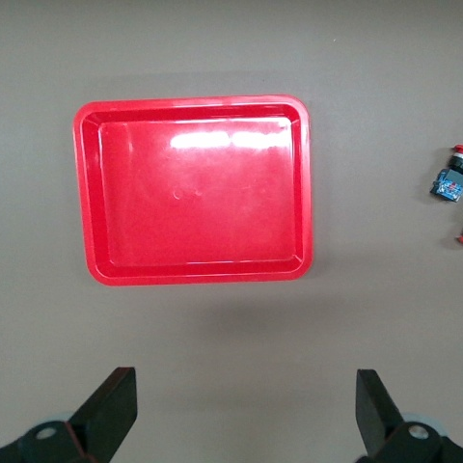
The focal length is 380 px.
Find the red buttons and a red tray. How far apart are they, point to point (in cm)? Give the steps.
Red buttons: at (455, 174), depth ≈ 53.3 cm
Red tray: at (191, 188), depth ≈ 55.9 cm
Gap in the image plane ≈ 38.4 cm
Depth gap = 55.9 - 53.3 = 2.6 cm
Distance = √(gap in the image plane² + depth gap²) = √(38.4² + 2.6²) = 38.5 cm
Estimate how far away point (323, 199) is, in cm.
56.5
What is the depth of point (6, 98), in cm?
54.0
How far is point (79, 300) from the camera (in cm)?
58.4
